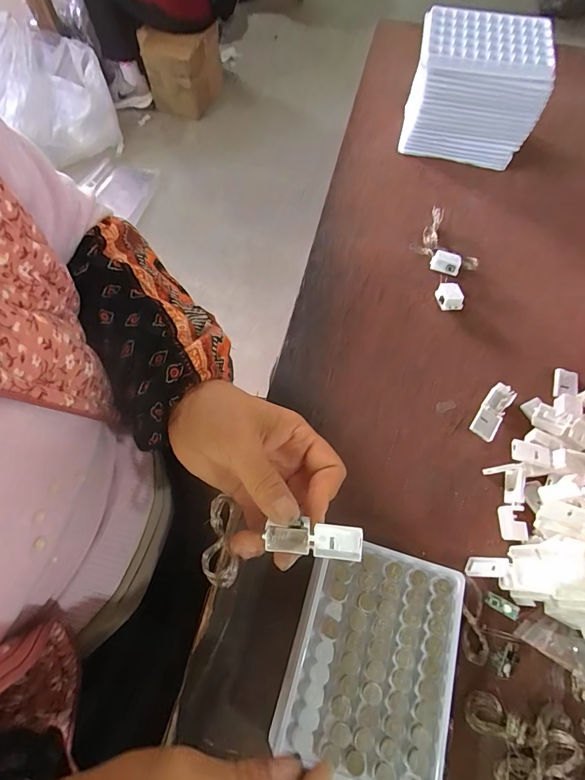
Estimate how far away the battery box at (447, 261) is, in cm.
39.2
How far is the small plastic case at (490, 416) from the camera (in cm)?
34.0
